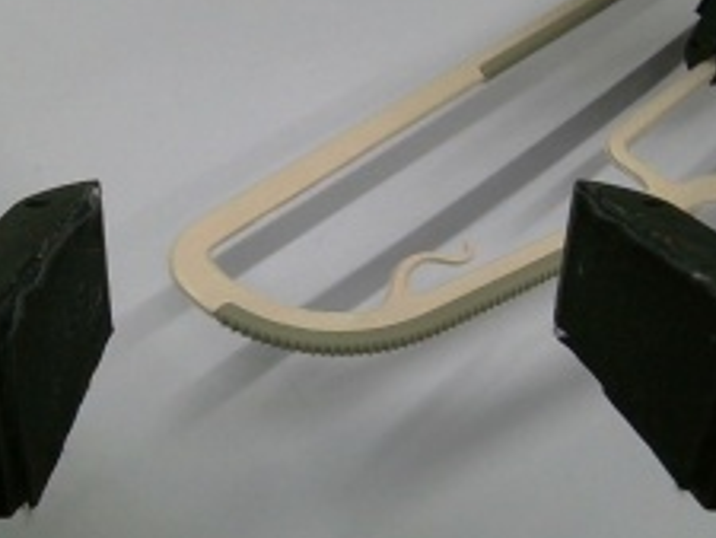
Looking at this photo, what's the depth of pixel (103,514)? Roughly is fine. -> Around 0.20 m.
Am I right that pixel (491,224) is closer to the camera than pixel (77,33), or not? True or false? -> True.
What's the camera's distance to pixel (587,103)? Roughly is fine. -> Around 0.32 m.
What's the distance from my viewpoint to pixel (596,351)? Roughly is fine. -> Around 0.10 m.
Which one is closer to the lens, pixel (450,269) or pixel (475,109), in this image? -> Pixel (450,269).
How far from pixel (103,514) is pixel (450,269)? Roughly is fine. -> Around 0.14 m.
